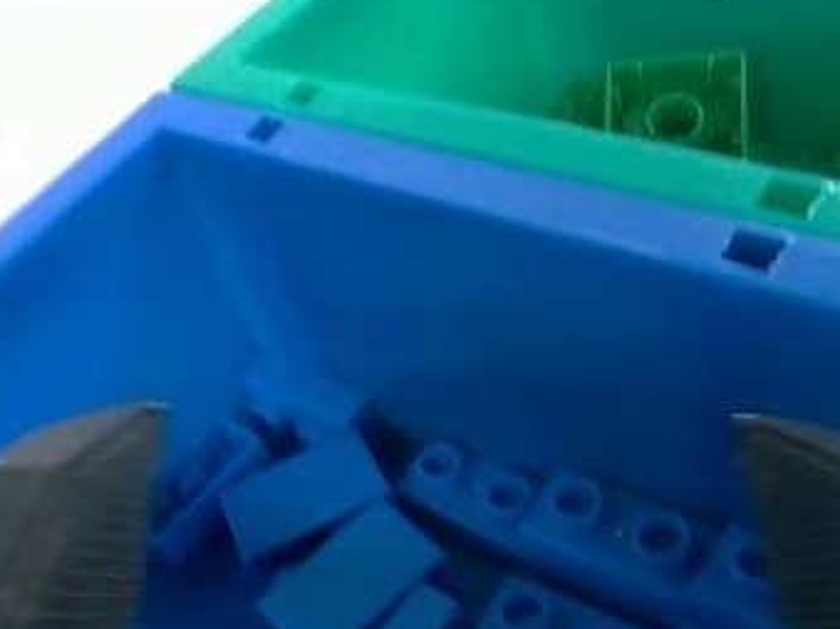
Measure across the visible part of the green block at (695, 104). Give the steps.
Physical size: about 3.5 cm
Endpoints: (608, 104), (744, 104)
Apparent size = 744 - 608 = 136 px
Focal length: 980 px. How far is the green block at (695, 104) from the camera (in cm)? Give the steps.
Depth = focal length * physical size / apparent size = 980 * 3.5 / 136 = 25.2 cm
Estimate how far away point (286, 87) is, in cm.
19.8
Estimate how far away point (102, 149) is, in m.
0.203
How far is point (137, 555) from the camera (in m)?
0.090
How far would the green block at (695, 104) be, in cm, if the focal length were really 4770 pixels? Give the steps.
Depth = focal length * physical size / apparent size = 4770 * 3.5 / 136 = 122.8 cm
